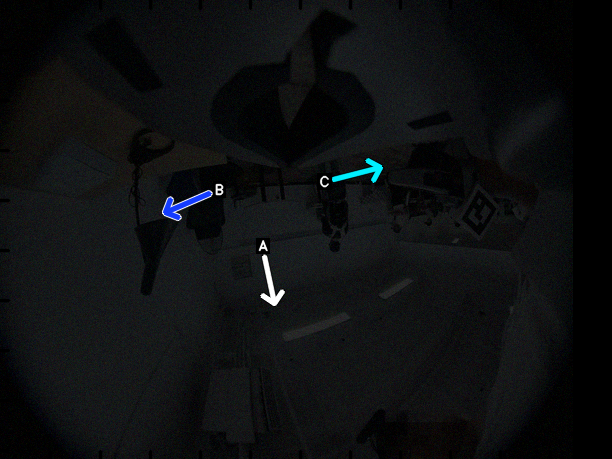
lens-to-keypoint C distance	265 centimeters
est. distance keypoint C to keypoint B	423 centimeters
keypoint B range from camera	137 centimeters
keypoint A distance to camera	332 centimeters
